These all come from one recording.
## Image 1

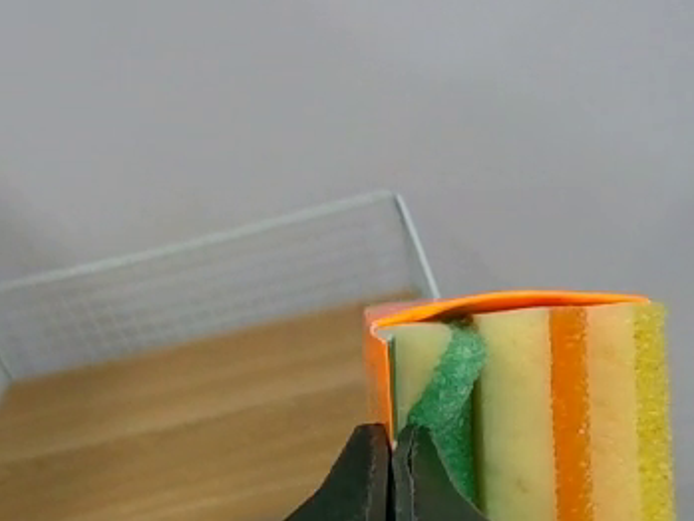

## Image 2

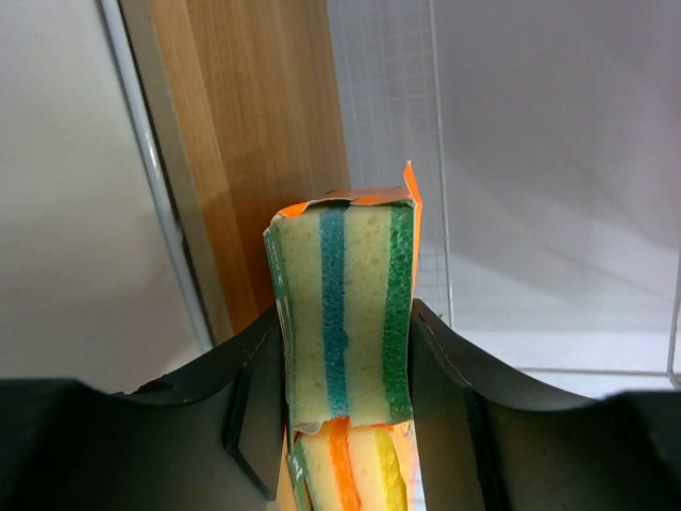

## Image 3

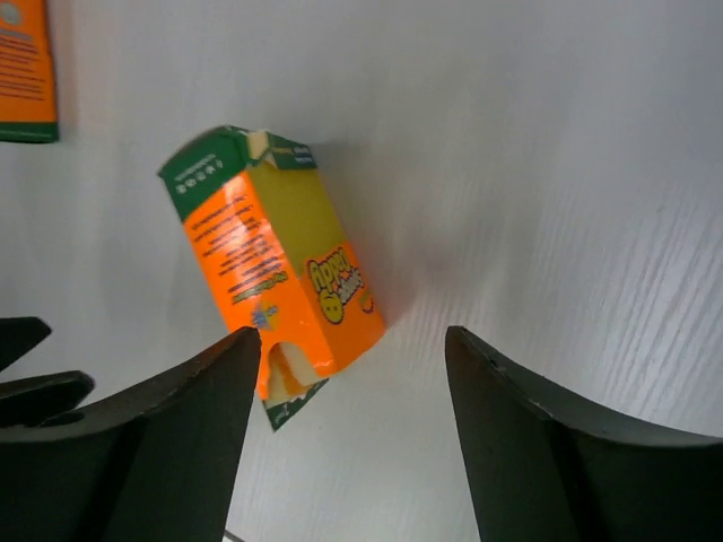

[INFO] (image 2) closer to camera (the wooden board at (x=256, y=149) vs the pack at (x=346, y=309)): The pack
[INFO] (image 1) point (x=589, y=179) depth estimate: 59.4 centimetres
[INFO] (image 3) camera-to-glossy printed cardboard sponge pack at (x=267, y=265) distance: 18.7 centimetres
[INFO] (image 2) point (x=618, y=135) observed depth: 31.6 centimetres
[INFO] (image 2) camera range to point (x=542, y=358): 39.4 centimetres
